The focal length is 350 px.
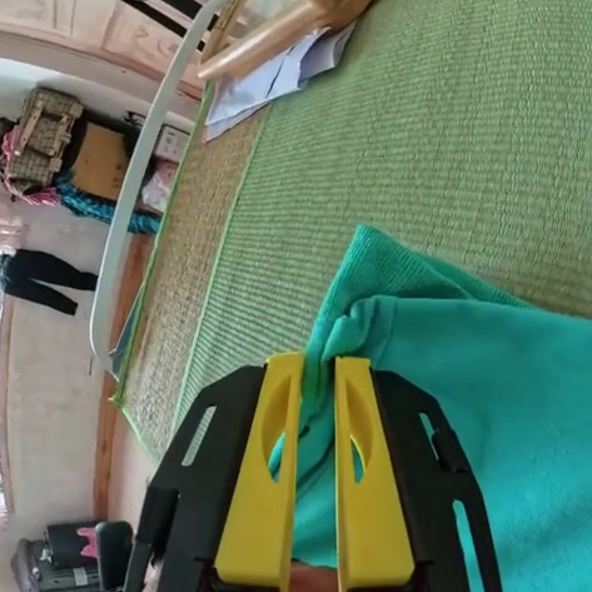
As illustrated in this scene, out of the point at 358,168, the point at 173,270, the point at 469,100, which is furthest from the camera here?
the point at 173,270

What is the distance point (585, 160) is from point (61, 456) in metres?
3.913

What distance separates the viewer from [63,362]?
2664 mm

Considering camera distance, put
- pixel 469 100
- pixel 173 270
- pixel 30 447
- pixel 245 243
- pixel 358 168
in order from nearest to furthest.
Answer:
pixel 469 100, pixel 358 168, pixel 245 243, pixel 173 270, pixel 30 447

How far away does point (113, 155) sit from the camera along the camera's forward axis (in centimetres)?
199.9

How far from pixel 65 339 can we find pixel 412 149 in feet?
10.373

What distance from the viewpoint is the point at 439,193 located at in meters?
0.267

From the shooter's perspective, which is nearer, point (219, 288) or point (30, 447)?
point (219, 288)

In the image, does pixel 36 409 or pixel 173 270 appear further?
pixel 36 409

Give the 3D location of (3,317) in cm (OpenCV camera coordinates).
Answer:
(-238.9, 5.5, 231.8)

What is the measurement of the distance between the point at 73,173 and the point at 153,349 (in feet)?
6.024

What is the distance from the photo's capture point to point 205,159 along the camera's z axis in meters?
0.657

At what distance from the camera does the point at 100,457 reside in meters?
3.013

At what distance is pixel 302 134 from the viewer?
1.413ft

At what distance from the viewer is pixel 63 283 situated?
2.513 metres

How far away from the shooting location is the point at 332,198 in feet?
1.188

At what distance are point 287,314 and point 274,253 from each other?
0.275 ft

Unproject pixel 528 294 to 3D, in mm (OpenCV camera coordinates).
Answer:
(149, -6, 198)

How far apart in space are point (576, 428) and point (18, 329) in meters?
3.335

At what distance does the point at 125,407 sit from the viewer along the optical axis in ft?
2.312

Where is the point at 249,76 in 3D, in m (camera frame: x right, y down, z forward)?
(-0.079, -0.369, 0.538)

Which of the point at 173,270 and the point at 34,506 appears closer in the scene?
the point at 173,270

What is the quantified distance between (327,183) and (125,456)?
3414mm
